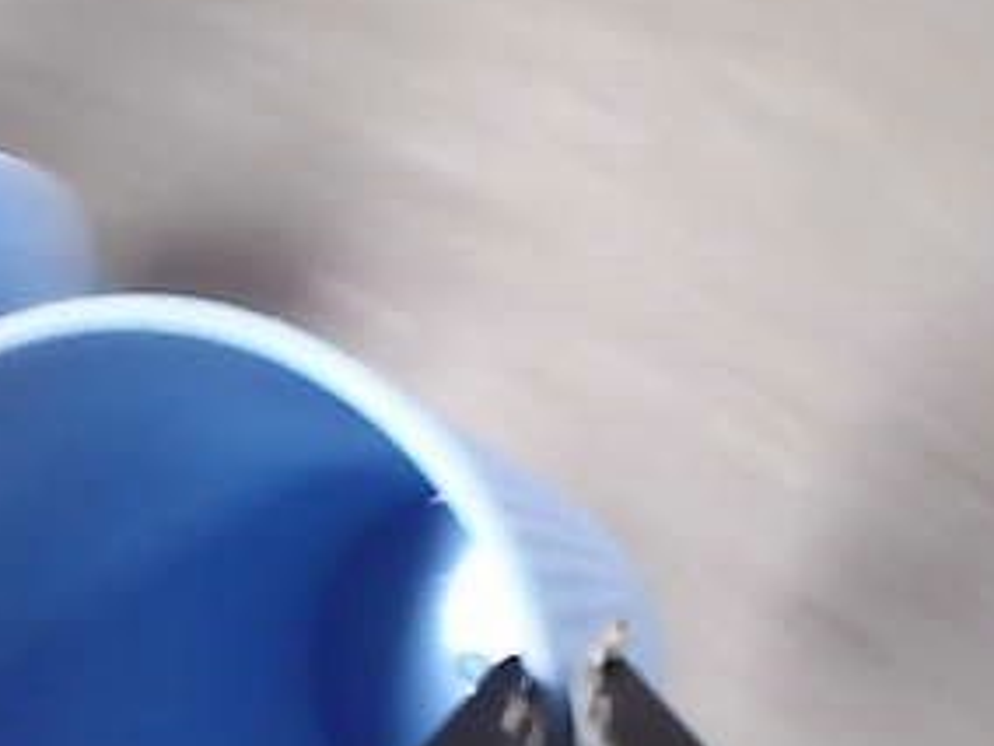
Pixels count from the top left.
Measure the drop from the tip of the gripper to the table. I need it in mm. 260 millimetres.
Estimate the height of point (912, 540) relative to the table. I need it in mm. 0 millimetres.
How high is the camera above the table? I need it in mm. 390 millimetres.
